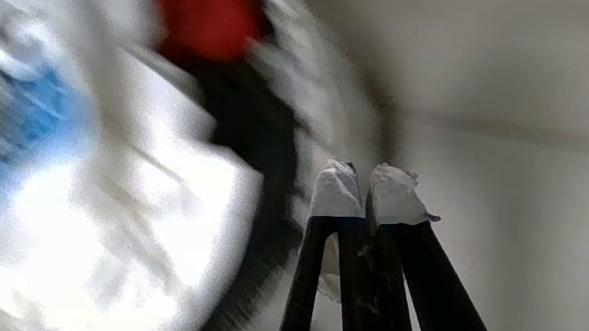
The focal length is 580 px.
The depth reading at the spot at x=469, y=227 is 649 millimeters.
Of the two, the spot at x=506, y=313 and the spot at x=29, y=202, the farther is the spot at x=506, y=313.
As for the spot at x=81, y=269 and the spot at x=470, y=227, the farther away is the spot at x=470, y=227.
